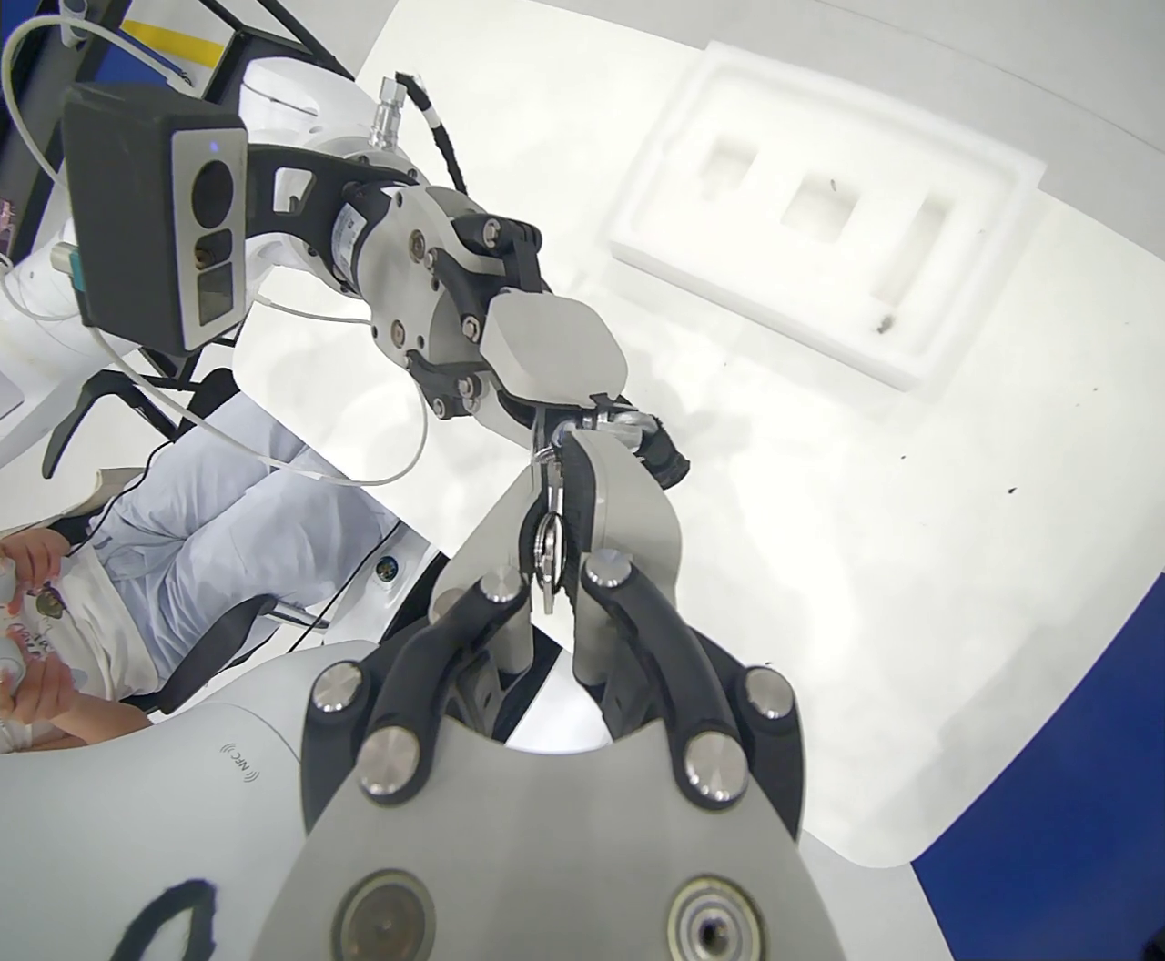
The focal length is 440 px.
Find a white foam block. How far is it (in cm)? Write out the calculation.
Position in the image: (856, 221)
Opposite edges: (771, 327), (879, 94)
Apparent size = sqrt((879 - 771)^2 + (327 - 94)^2) = 257 px
Physical size: about 21.7 cm
Distance from the camera = focal length * physical size / apparent size = 440 * 21.7 / 257 = 37.2 cm
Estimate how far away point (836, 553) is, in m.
0.391
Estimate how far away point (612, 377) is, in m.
0.158
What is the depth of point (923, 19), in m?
0.842
